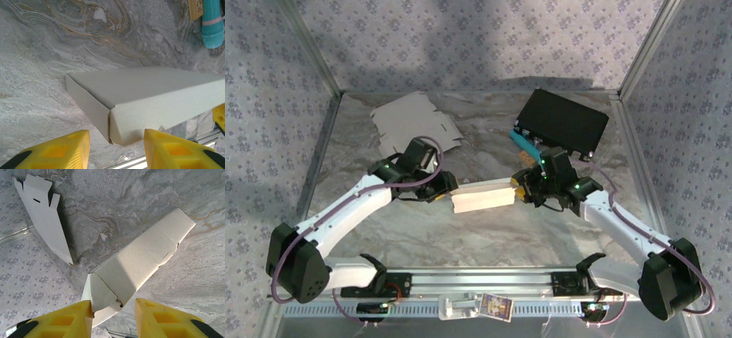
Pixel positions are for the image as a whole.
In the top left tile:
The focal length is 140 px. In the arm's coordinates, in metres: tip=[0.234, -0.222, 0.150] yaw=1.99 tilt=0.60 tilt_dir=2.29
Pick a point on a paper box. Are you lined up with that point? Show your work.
Paper box: at (147, 91)
Spot straight below the gripper: (107, 128)
Error right in the image ≈ 0.047 m
Error up in the image ≈ 0.019 m
Image right, in the arm's axes = (cos(yaw), sin(yaw)) = (cos(1.99), sin(1.99)) = (-0.407, 0.913)
Image up, in the arm's axes = (-sin(yaw), cos(yaw)) = (-0.913, -0.407)
Move = error right × image right + error up × image up = 0.047 × (-0.407, 0.913) + 0.019 × (-0.913, -0.407) = (-0.036, 0.035) m
New position = tip + move = (0.234, -0.222) + (-0.036, 0.035) = (0.198, -0.187) m
Length of the move = √((-0.036)² + 0.035²) = 0.050 m
Lined up (within 0.02 m)? 0.050 ≥ 0.02, so no
